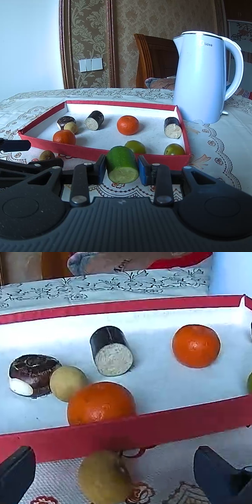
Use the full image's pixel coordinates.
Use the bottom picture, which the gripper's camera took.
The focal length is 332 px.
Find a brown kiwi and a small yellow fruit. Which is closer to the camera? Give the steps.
Brown kiwi: at (104, 478), depth ≈ 16.5 cm
Small yellow fruit: at (68, 382), depth ≈ 24.3 cm
Depths: 16.5 < 24.3
Closer: brown kiwi
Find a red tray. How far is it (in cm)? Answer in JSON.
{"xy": [101, 435], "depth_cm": 19.1}
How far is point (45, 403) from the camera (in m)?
0.255
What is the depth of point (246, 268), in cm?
39.5
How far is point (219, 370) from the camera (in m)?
0.291
